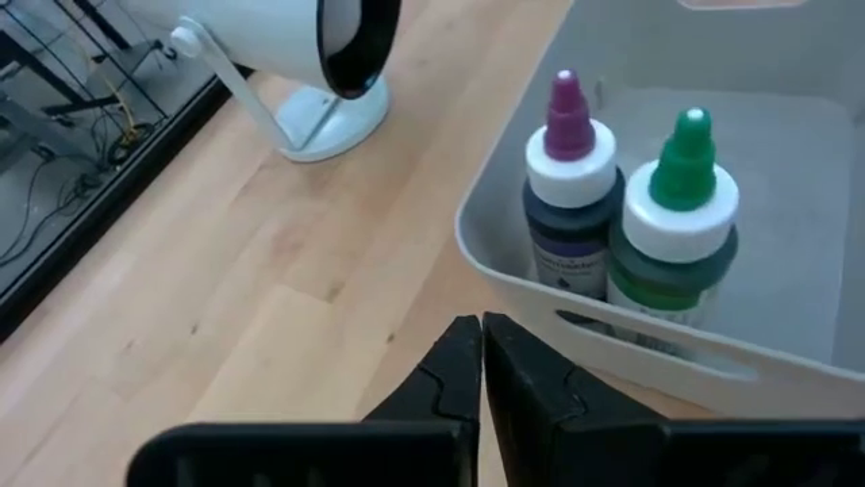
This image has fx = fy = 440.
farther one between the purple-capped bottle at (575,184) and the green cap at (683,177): The purple-capped bottle.
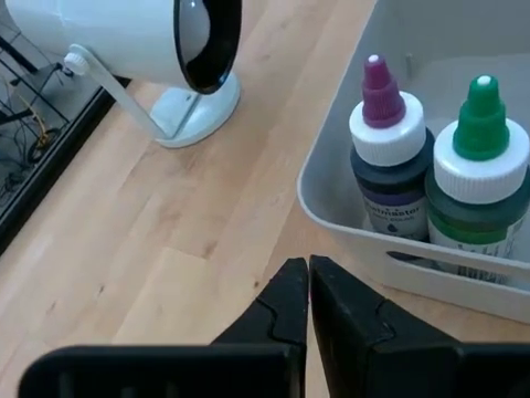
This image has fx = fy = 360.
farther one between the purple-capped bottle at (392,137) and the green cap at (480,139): The purple-capped bottle.
